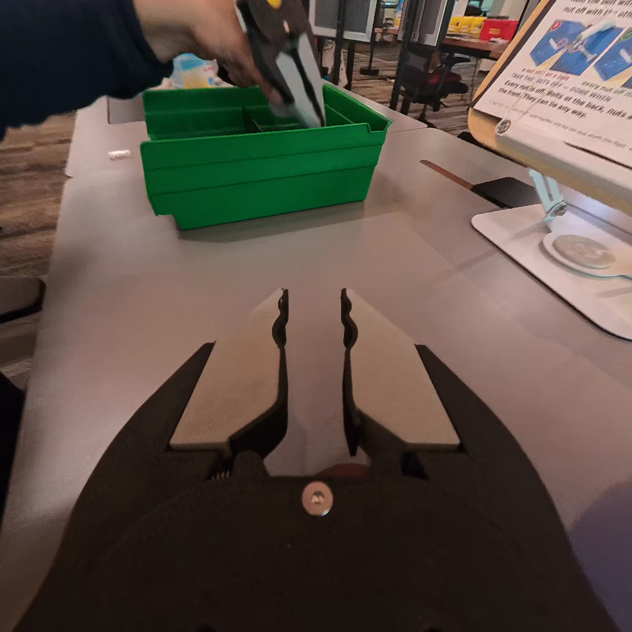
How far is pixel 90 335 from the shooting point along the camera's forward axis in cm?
23.2

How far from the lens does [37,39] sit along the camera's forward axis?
0.766 ft

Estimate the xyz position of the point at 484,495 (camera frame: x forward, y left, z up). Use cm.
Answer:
(5.4, -3.4, -3.6)

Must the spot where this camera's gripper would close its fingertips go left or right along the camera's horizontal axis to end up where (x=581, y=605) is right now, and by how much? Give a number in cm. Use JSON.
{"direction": "right", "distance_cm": 4.2}

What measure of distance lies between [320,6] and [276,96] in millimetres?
1061

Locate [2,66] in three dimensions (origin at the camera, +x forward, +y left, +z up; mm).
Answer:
(232, 274, 218)

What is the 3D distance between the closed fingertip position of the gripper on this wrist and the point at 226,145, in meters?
0.23

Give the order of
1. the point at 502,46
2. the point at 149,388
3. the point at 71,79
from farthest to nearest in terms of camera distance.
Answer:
the point at 502,46
the point at 71,79
the point at 149,388

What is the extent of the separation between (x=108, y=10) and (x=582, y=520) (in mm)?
546

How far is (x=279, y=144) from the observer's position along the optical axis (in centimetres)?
29.4

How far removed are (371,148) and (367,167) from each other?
24 millimetres

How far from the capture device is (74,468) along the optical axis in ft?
0.55

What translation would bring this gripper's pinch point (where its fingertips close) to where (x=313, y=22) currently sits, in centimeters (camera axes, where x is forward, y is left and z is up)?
(83.9, 0.7, 108.4)

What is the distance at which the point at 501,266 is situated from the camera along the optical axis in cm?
31.4

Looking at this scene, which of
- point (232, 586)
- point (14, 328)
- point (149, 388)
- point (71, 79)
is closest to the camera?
point (232, 586)

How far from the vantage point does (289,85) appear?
29.9 cm

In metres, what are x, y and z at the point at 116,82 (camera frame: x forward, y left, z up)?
(0.289, 0.217, 0.254)

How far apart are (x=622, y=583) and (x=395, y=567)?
0.21m

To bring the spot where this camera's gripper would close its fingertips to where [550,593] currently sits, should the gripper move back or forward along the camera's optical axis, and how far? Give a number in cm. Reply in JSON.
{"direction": "back", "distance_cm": 11.3}

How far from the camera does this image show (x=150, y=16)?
0.27 metres

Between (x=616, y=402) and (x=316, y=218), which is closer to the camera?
(x=616, y=402)

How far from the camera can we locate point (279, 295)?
0.12m

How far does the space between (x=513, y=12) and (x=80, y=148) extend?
290.06 inches

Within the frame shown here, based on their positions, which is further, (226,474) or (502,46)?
(502,46)

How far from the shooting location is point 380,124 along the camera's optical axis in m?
0.34

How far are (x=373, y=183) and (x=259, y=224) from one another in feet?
0.71

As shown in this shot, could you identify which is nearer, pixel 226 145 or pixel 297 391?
pixel 297 391
